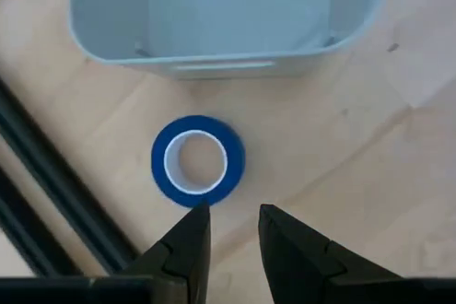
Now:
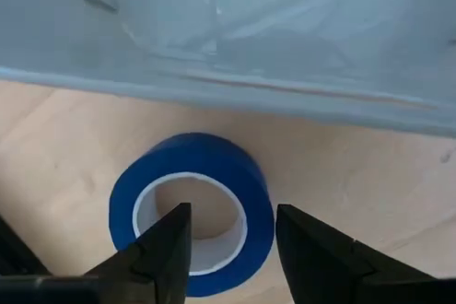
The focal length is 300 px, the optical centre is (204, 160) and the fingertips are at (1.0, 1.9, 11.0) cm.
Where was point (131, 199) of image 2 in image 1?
[162, 150]
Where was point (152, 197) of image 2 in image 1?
[175, 151]
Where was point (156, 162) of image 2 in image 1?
[175, 126]
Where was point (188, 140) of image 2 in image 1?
[193, 116]
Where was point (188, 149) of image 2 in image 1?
[193, 118]
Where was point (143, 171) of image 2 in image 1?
[168, 133]
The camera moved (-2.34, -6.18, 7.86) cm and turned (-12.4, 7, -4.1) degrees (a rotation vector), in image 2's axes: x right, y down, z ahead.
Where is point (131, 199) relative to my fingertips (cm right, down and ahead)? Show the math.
Match in image 1: (162, 150)
Lens distortion: small
With the camera's turn undone = (162, 150) rotated by (12.4, -7, 4.1) degrees = (125, 78)
Shift in y = 78 - 199 = -121 px
Pixels from centre = 78 - 160 = -82 px
Depth = (focal length * move down - pixels from centre * move ahead) / shift = (300 * (-6.18) - (-82) * 7.86) / (-121) = (-1854 - (-644.52)) / (-121) = -1209.48 / (-121) = 10.0 cm
Right of the camera = (x - centre x) * depth / focal length = (131 - 204) * 10.0 / 300 = -2.4 cm
Down from the camera = (y - centre y) * depth / focal length = (199 - 160) * 10.0 / 300 = 1.3 cm
From the fingertips = (right, down, depth) - fingertips = (-2.4, 1.3, 10.0) - (1.0, 1.9, 11.0) = (-3.4, -0.6, -1.0) cm
Between the fingers? maybe
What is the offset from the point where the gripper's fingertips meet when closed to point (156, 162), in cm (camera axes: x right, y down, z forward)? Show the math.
Match in image 1: (175, 126)
Lens distortion: small
With the camera's turn undone = (175, 126) rotated by (12.4, -7, 4.1) degrees = (140, 53)
Shift in y = 53 - 162 = -109 px
Pixels from centre = 53 - 160 = -107 px
Depth = (focal length * move down - pixels from centre * move ahead) / shift = (300 * (-6.18) - (-107) * 7.86) / (-109) = (-1854 - (-841.02)) / (-109) = -1012.98 / (-109) = 9.3 cm
Right of the camera = (x - centre x) * depth / focal length = (156 - 204) * 9.3 / 300 = -1.5 cm
Down from the camera = (y - centre y) * depth / focal length = (162 - 160) * 9.3 / 300 = 0.1 cm
From the fingertips = (right, down, depth) - fingertips = (-1.5, 0.1, 9.3) - (1.0, 1.9, 11.0) = (-2.5, -1.8, -1.7) cm
Between the fingers? no
